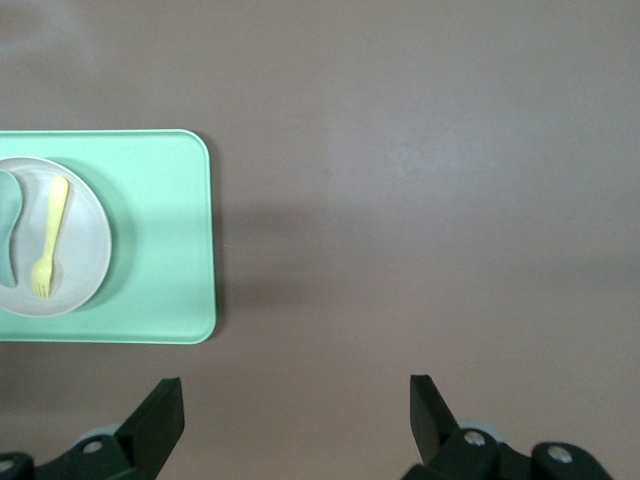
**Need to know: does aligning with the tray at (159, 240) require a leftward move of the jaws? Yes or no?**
yes

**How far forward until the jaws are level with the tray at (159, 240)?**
0.323 metres

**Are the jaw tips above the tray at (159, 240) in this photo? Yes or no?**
no

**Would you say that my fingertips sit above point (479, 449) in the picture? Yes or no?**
yes

